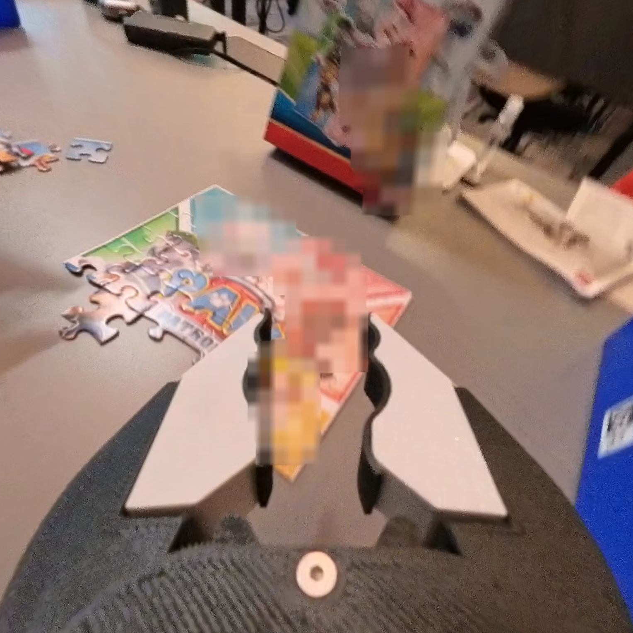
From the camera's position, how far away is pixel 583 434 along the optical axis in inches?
9.63

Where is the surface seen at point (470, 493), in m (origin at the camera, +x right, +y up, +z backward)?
(0.030, -0.035, -0.062)

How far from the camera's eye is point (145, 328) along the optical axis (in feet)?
0.773

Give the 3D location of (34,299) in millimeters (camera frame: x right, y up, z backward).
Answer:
(-196, 11, -235)

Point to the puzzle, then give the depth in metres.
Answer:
[162,286], 0.262 metres

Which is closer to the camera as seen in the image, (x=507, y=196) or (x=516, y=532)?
(x=516, y=532)

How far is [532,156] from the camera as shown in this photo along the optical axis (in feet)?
8.316

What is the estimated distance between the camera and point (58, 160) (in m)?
0.337

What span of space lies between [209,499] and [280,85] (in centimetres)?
43.2

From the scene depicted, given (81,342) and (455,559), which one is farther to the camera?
(81,342)

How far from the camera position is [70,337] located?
0.220 metres

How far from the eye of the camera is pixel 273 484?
18.4cm

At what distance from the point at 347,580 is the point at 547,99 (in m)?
2.193

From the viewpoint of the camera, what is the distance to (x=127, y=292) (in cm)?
25.2

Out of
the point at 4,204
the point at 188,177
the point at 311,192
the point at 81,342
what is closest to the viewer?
the point at 81,342

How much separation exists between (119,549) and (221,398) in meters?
0.038

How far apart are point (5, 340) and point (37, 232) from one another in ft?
0.348

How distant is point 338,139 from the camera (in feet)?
1.227
